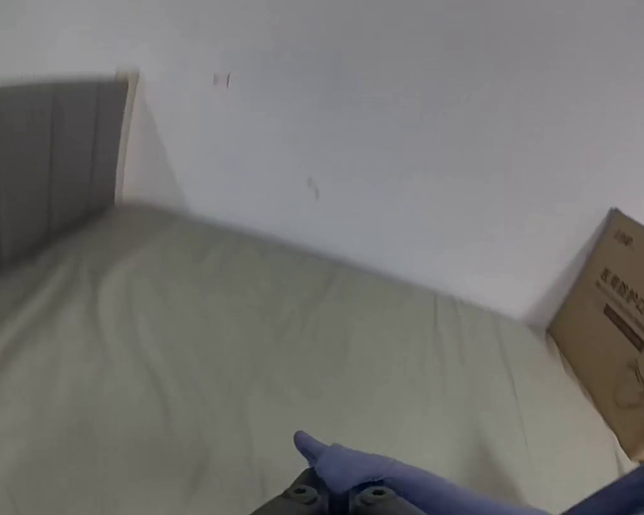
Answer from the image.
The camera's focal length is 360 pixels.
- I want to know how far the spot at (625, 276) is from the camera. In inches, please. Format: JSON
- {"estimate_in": 32.3}
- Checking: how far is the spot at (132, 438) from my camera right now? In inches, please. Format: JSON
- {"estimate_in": 14.0}
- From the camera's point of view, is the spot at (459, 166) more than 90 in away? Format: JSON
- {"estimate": false}
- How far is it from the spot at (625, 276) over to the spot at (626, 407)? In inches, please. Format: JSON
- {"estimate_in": 15.5}
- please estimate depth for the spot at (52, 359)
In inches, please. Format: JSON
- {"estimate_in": 16.1}
